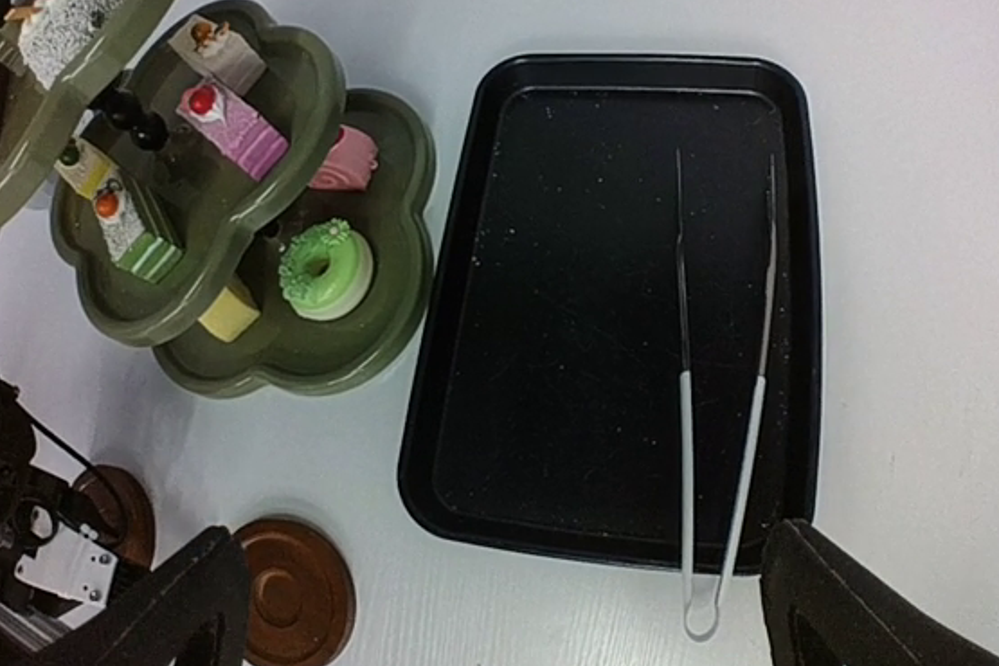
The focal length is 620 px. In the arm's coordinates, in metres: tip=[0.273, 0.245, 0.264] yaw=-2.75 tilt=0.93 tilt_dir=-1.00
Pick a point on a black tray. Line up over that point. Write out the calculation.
Black tray: pixel (576, 326)
Where the gripper would land: (613, 538)
Offset right in the picture ≈ -0.016 m
Offset up in the picture ≈ 0.133 m
Picture right, in the arm's axes = (cos(yaw), sin(yaw)) = (cos(-2.75), sin(-2.75)) = (-0.924, -0.382)
Picture up, in the arm's axes = (-sin(yaw), cos(yaw)) = (0.382, -0.924)
Move = offset right * picture right + offset up * picture up = -0.016 * (-0.924, -0.382) + 0.133 * (0.382, -0.924) = (0.066, -0.117) m
Target = tip + move = (0.273, 0.245) + (0.066, -0.117) = (0.339, 0.128) m
Length of the move = sqrt(0.066^2 + (-0.117)^2) = 0.134 m
Lined up to begin with (within 0.02 m)? 0.134 >= 0.02, so no
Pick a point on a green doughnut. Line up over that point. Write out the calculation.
Green doughnut: pixel (326, 269)
Where the gripper would land: (613, 538)
Offset right in the picture ≈ -0.189 m
Offset up in the picture ≈ 0.184 m
Picture right, in the arm's axes = (cos(yaw), sin(yaw)) = (cos(-2.75), sin(-2.75)) = (-0.924, -0.382)
Picture up, in the arm's axes = (-sin(yaw), cos(yaw)) = (0.382, -0.924)
Move = offset right * picture right + offset up * picture up = -0.189 * (-0.924, -0.382) + 0.184 * (0.382, -0.924) = (0.245, -0.098) m
Target = tip + move = (0.273, 0.245) + (0.245, -0.098) = (0.518, 0.147) m
Length of the move = sqrt(0.245^2 + (-0.098)^2) = 0.264 m
Lined up to begin with (within 0.02 m)? 0.264 >= 0.02, so no
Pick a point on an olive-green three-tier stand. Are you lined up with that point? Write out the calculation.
Olive-green three-tier stand: pixel (405, 209)
Where the gripper would land: (613, 538)
Offset right in the picture ≈ -0.130 m
Offset up in the picture ≈ 0.225 m
Picture right, in the arm's axes = (cos(yaw), sin(yaw)) = (cos(-2.75), sin(-2.75)) = (-0.924, -0.382)
Picture up, in the arm's axes = (-sin(yaw), cos(yaw)) = (0.382, -0.924)
Move = offset right * picture right + offset up * picture up = -0.130 * (-0.924, -0.382) + 0.225 * (0.382, -0.924) = (0.206, -0.158) m
Target = tip + move = (0.273, 0.245) + (0.206, -0.158) = (0.479, 0.087) m
Length of the move = sqrt(0.206^2 + (-0.158)^2) = 0.260 m
Lined up (within 0.02 m)? 0.260 >= 0.02, so no
